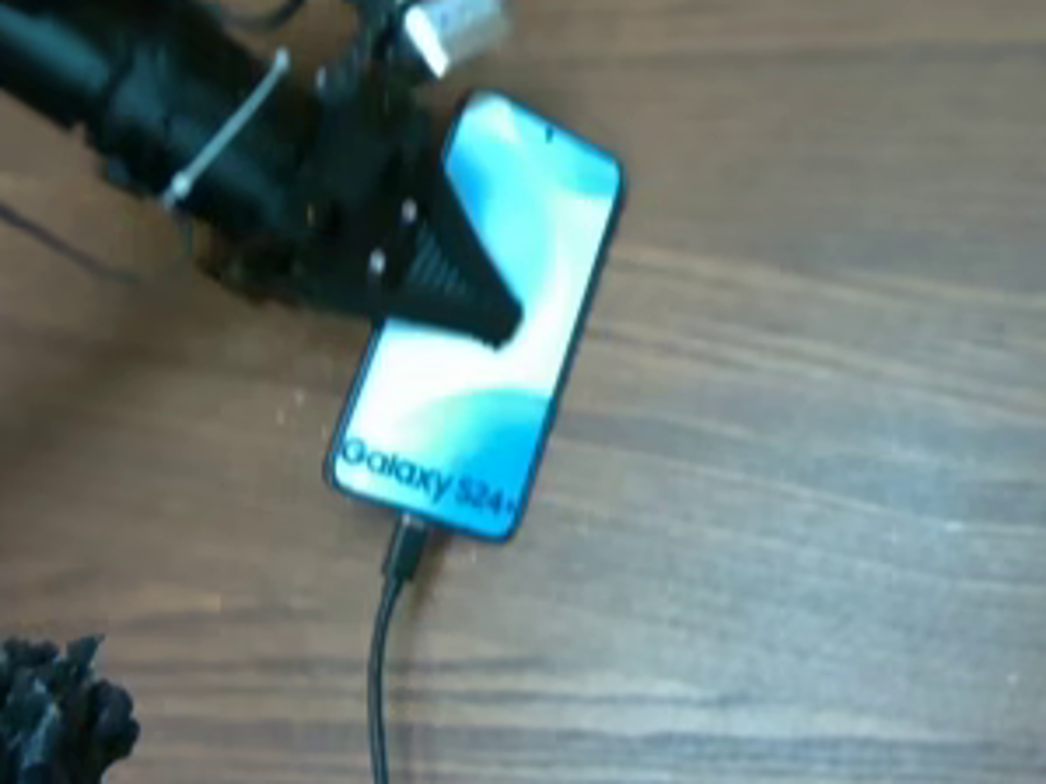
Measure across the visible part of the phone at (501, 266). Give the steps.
Physical size ≈ 16.0 cm
Endpoints: (415, 513), (552, 124)
Size in the image = √((552 − 415)² + (513 − 124)²) = 412 px
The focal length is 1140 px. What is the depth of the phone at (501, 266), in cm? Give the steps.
Depth = focal length × physical size ÷ size in the image = 1140 × 16.0 ÷ 412 = 44.3 cm
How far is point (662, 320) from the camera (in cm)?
44.8
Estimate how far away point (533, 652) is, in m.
0.406
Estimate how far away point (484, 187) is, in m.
0.435
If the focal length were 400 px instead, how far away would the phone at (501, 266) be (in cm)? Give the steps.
Depth = focal length × physical size ÷ size in the image = 400 × 16.0 ÷ 412 = 15.5 cm
